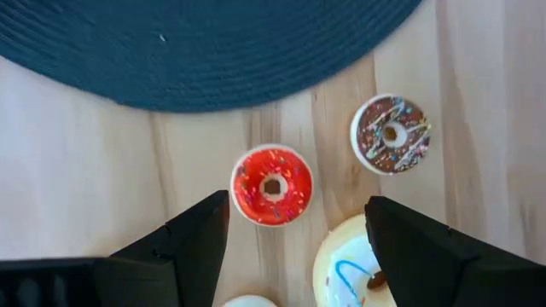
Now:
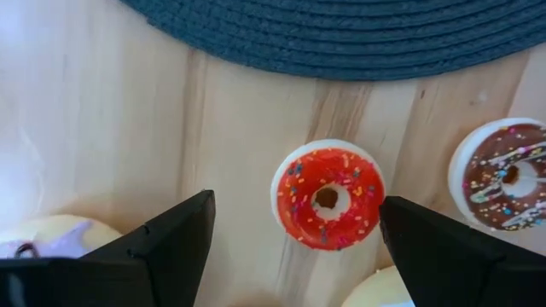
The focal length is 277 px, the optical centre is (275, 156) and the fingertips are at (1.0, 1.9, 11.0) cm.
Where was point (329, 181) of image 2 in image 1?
[266, 172]
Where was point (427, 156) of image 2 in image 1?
[335, 138]
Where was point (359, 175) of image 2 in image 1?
[285, 162]
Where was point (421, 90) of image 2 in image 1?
[313, 95]
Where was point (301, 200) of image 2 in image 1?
[251, 192]
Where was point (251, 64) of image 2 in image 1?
[193, 111]
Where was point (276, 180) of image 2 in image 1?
[232, 183]
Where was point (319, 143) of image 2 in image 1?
[253, 149]
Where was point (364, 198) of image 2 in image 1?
[294, 177]
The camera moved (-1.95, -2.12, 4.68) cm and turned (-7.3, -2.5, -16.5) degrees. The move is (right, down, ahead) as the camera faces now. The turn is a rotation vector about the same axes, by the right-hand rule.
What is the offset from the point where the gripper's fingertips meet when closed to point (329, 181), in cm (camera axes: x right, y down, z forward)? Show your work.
Match in image 1: (266, 172)
Lens distortion: small
Without the rotation = (266, 172) rotated by (7.3, 2.5, 16.5) degrees = (279, 136)
Disparity in x = 279 - 329 = -50 px
Pixels from centre = 279 - 275 = 4 px
Depth = (focal length · move right - pixels from centre · move ahead) / disparity = (277 · (-1.95) - 4 · 4.68) / (-50) = (-540.15 - 18.72) / (-50) = -558.87 / (-50) = 11.2 cm
Right of the camera = (x - centre x) · depth / focal length = (329 - 275) · 11.2 / 277 = 2.2 cm
Down from the camera = (y - centre y) · depth / focal length = (181 - 156) · 11.2 / 277 = 1.0 cm
From the fingertips = (right, down, depth) - fingertips = (2.2, 1.0, 11.2) - (1.0, 1.9, 11.0) = (1.2, -0.9, 0.2) cm
Between the fingers? maybe
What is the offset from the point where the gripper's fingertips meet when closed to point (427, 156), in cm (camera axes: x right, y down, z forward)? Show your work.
Match in image 1: (335, 138)
Lens distortion: small
Without the rotation = (335, 138) rotated by (7.3, 2.5, 16.5) degrees = (356, 122)
Disparity in x = 356 - 427 = -71 px
Pixels from centre = 356 - 275 = 81 px
Depth = (focal length · move right - pixels from centre · move ahead) / disparity = (277 · (-1.95) - 81 · 4.68) / (-71) = (-540.15 - 379.08) / (-71) = -919.23 / (-71) = 12.9 cm
Right of the camera = (x - centre x) · depth / focal length = (427 - 275) · 12.9 / 277 = 7.1 cm
Down from the camera = (y - centre y) · depth / focal length = (156 - 156) · 12.9 / 277 = 0.0 cm
From the fingertips = (right, down, depth) - fingertips = (7.1, 0.0, 12.9) - (1.0, 1.9, 11.0) = (6.1, -1.9, 1.9) cm
Between the fingers? no
